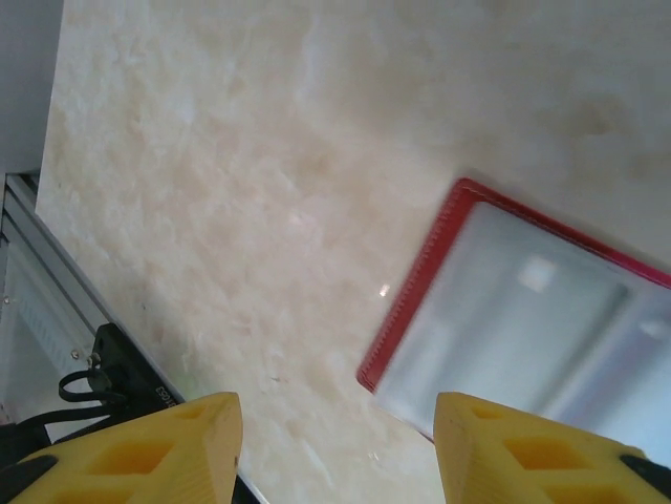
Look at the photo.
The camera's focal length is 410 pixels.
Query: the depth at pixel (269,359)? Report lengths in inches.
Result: It's 9.4 in away.
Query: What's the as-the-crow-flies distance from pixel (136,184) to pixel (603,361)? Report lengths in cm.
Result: approx 29.1 cm
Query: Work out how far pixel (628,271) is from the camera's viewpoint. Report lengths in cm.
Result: Looks like 13.6 cm.
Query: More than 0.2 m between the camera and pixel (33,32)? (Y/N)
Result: Y.
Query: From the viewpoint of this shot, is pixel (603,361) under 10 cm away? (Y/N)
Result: N.
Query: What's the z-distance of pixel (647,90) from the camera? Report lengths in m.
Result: Roughly 0.127 m.
